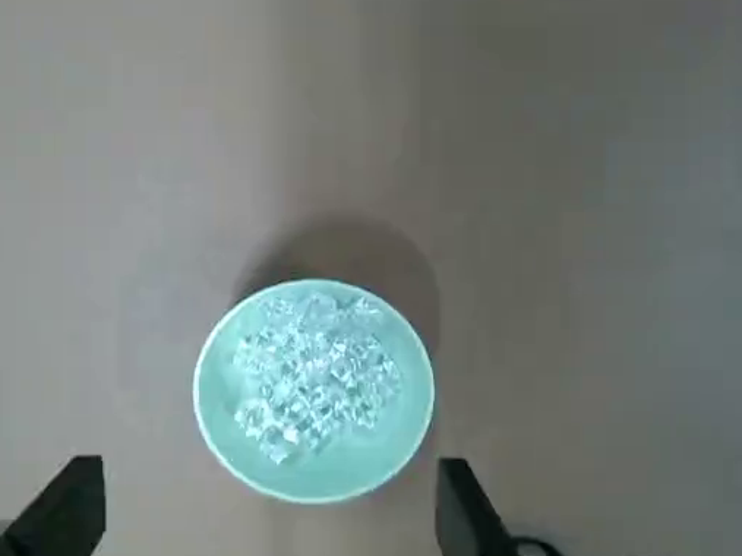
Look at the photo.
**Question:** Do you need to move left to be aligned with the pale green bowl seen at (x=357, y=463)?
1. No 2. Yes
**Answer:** 1

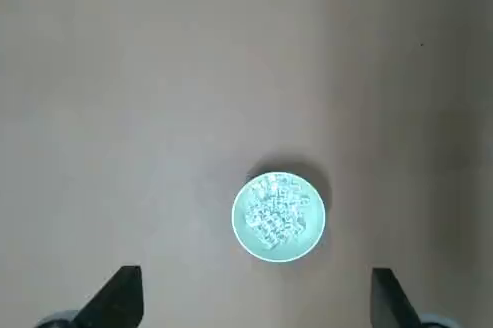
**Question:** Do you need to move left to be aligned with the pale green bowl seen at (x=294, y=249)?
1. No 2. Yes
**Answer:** 1

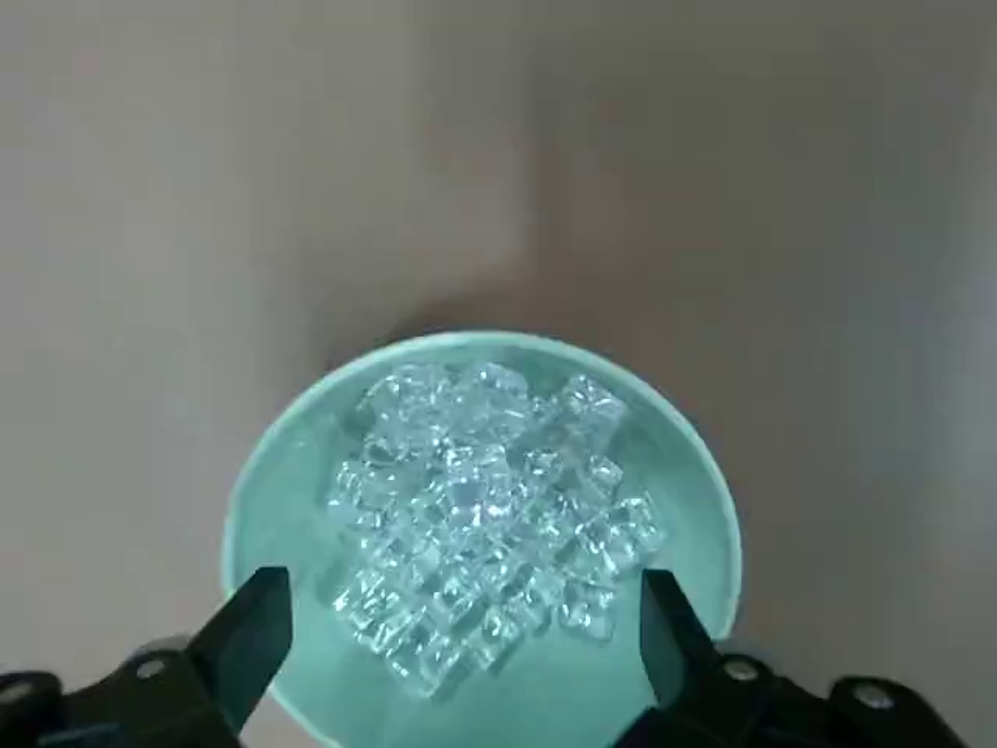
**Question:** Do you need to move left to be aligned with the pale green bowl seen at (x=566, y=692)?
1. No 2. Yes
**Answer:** 1

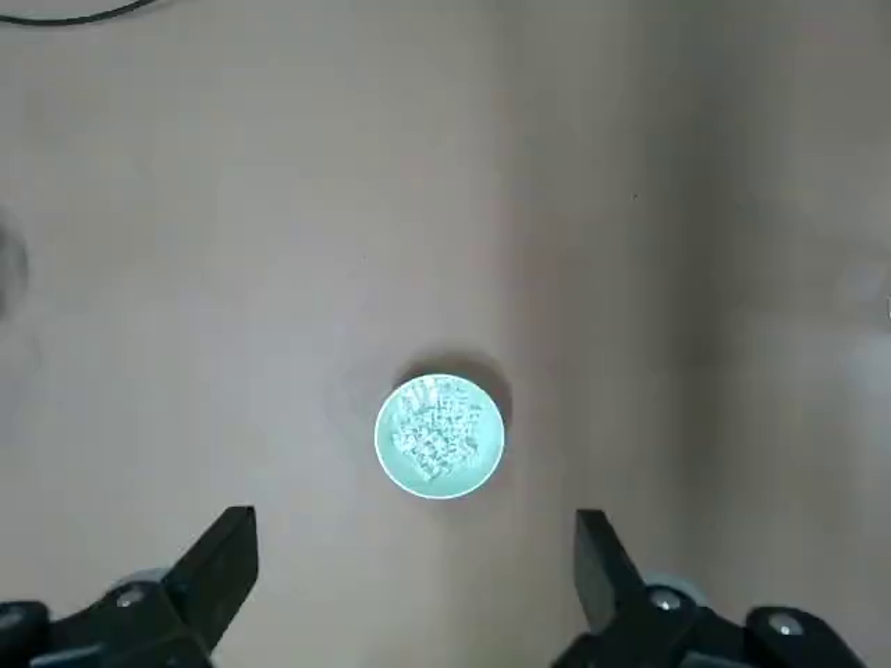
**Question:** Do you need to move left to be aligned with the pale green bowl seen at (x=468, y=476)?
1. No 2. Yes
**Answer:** 1

